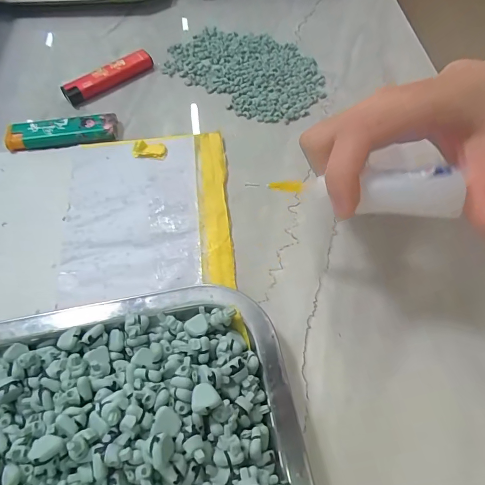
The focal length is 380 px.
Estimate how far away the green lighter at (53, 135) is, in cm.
28.8
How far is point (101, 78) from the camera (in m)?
0.314
